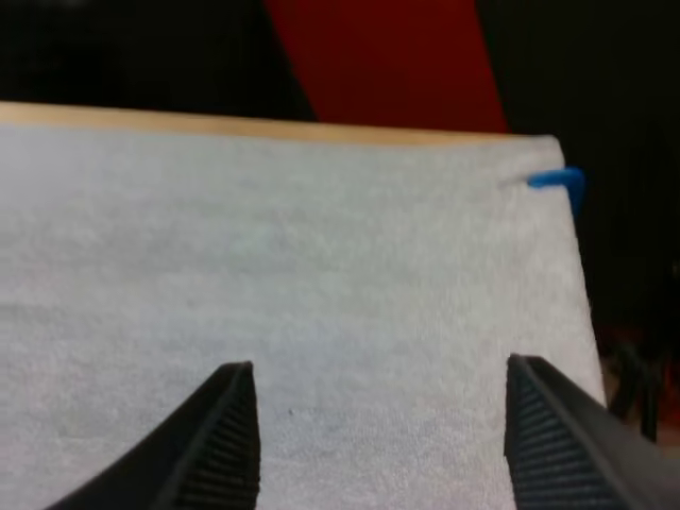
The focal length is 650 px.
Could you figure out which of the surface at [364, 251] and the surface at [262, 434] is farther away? The surface at [364, 251].
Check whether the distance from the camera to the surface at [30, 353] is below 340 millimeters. No.
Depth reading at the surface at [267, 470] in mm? 432 millimeters.
